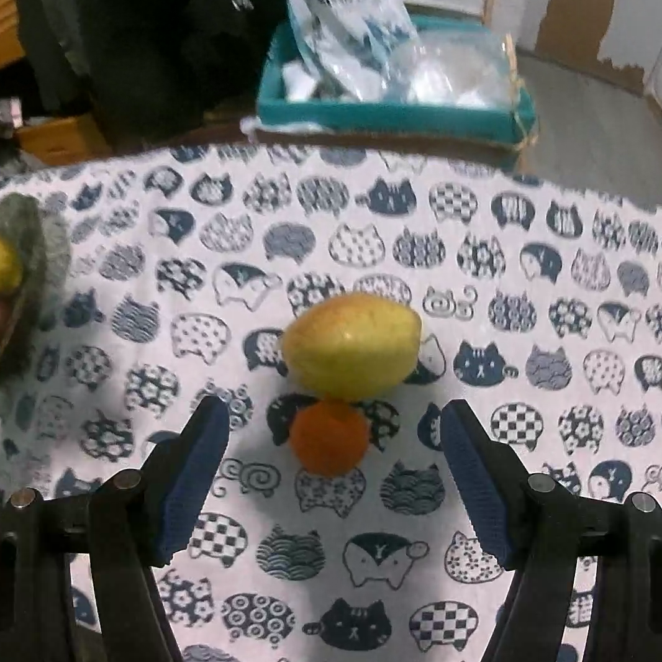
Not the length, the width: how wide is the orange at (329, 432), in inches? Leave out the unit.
2
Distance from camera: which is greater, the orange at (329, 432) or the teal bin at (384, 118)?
teal bin
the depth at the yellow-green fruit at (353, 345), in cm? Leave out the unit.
20
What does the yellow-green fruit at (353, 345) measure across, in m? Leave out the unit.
0.08
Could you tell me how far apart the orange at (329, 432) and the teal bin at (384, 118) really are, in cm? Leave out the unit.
37
